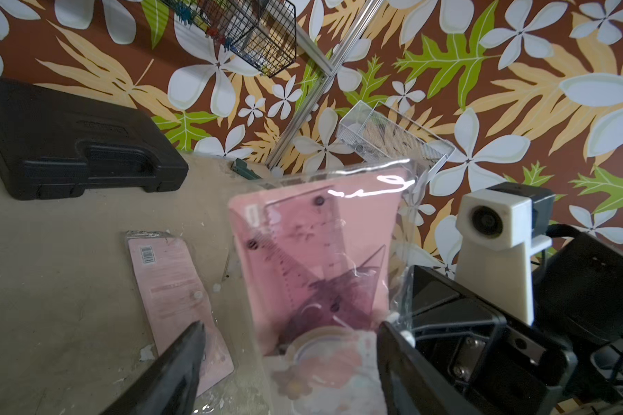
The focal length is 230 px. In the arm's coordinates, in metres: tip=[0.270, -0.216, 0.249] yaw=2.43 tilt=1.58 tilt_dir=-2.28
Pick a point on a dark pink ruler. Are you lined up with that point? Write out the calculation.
Dark pink ruler: pixel (280, 259)
Spot straight below the gripper: below the picture
Error right in the picture ≈ -0.017 m
Error up in the picture ≈ 0.015 m
Picture right, in the arm's axes = (cos(yaw), sin(yaw)) = (cos(2.43), sin(2.43)) = (-0.757, 0.653)
Picture up, in the arm's axes = (-sin(yaw), cos(yaw)) = (-0.653, -0.757)
Move = error right × picture right + error up × picture up = -0.017 × (-0.757, 0.653) + 0.015 × (-0.653, -0.757) = (0.003, -0.022) m
Target = tip + move = (0.270, -0.216) + (0.003, -0.022) = (0.273, -0.238) m
Distance to move = √(0.003² + (-0.022)²) = 0.022 m
Lined up (within 0.02 m)? 0.022 ≥ 0.02, so no
